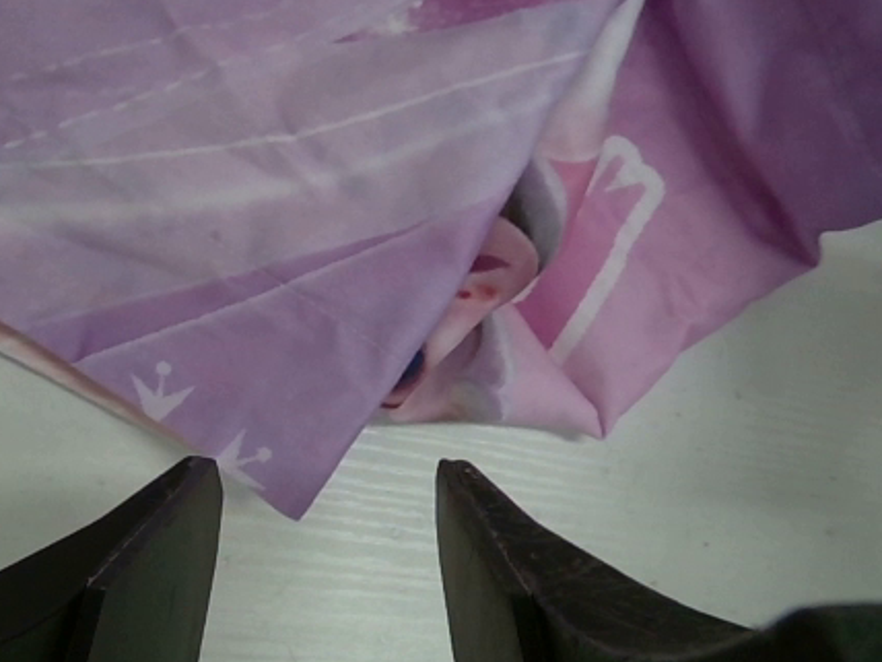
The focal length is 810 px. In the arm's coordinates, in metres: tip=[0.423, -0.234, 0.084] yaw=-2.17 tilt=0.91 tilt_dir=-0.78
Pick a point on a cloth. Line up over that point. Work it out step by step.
Cloth: at (262, 159)
Going straight down, the gripper lands at: (285, 453)
Error right in the picture ≈ -0.004 m
Error up in the picture ≈ 0.073 m
Picture right, in the arm's axes = (cos(yaw), sin(yaw)) = (cos(-2.17), sin(-2.17)) = (-0.564, -0.826)
Picture up, in the arm's axes = (-sin(yaw), cos(yaw)) = (0.826, -0.564)
Move = error right · picture right + error up · picture up = -0.004 · (-0.564, -0.826) + 0.073 · (0.826, -0.564) = (0.063, -0.038) m
New position = tip + move = (0.423, -0.234) + (0.063, -0.038) = (0.486, -0.272) m
Distance to move = √(0.063² + (-0.038)²) = 0.074 m
Lined up before moving (within 0.02 m)? 0.074 ≥ 0.02, so no
